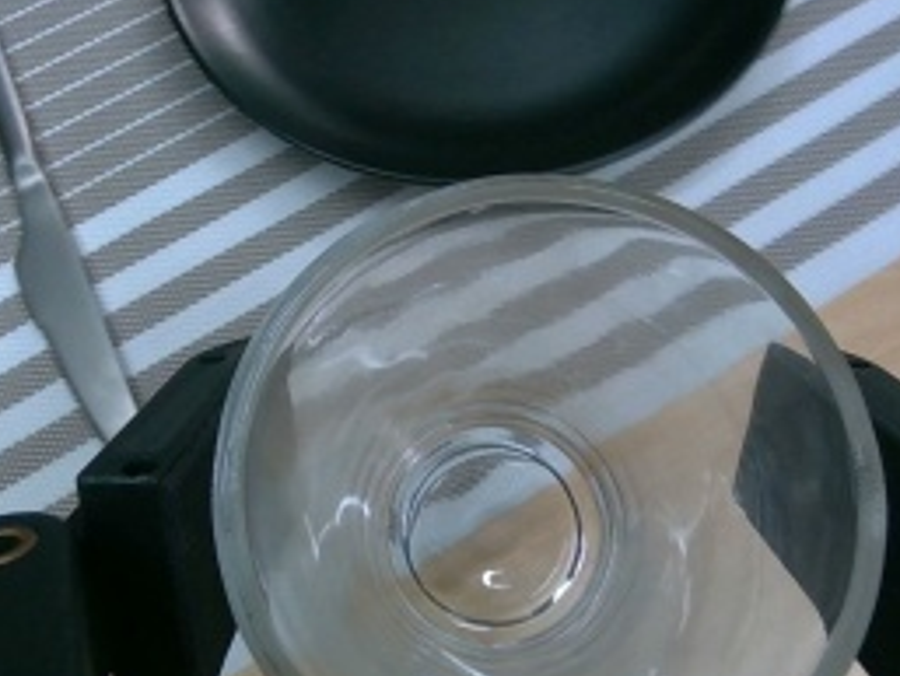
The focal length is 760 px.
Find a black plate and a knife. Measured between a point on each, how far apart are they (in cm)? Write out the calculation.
Black plate: at (442, 61), depth ≈ 25.1 cm
Knife: at (57, 288), depth ≈ 23.9 cm
Difference across the image ≈ 14.3 cm
Depth difference = 25.1 − 23.9 = 1.2 cm
Distance = √(difference across the image² + depth difference²) = √(14.3² + 1.2²) = 14.4 cm
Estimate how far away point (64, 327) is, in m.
0.24
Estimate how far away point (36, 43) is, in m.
0.26
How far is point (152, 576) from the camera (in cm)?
7.3
